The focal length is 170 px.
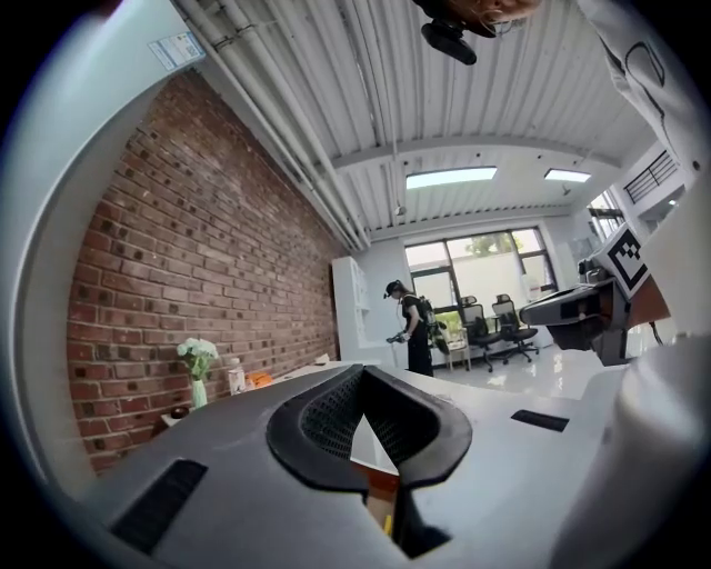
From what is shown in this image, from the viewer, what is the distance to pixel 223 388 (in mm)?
596

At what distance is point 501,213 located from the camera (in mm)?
2904

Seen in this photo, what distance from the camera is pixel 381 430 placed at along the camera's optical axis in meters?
0.079

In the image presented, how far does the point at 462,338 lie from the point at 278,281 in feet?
10.066

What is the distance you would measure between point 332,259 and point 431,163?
75.58 inches

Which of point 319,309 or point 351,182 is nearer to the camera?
point 319,309

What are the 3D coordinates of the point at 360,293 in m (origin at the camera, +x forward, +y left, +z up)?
(2.393, 0.001, -0.154)

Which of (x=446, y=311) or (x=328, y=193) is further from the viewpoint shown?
(x=446, y=311)

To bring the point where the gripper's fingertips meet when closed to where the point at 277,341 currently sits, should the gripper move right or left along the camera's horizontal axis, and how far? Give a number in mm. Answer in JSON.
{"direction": "left", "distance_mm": 580}

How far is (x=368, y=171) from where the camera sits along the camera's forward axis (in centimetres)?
198.8

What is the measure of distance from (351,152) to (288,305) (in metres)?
1.806

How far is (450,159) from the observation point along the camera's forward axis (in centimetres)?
179.9

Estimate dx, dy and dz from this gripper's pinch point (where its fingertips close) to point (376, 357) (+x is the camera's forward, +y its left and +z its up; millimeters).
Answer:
(1725, -169, -797)

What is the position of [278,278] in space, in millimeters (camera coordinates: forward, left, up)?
(1197, 620, 36)

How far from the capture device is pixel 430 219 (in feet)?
10.468

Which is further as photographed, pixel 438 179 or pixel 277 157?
pixel 438 179

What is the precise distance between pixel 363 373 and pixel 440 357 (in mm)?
3233

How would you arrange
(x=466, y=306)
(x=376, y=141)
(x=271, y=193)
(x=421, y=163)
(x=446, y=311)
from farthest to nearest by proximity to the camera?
(x=446, y=311) → (x=466, y=306) → (x=421, y=163) → (x=376, y=141) → (x=271, y=193)

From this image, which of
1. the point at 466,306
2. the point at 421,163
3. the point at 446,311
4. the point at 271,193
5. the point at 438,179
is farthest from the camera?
the point at 446,311

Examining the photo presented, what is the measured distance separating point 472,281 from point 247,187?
3832 mm

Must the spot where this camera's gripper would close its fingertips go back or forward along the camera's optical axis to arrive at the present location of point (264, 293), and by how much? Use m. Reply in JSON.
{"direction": "forward", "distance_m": 0.922}

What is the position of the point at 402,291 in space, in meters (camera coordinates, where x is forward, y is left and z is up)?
(2.214, -0.563, -0.115)

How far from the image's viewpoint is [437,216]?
122.74 inches

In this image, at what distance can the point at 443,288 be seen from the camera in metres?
3.237

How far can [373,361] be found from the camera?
1.257 meters

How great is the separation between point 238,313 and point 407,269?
9.424 ft

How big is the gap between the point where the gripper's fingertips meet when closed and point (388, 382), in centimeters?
2.9
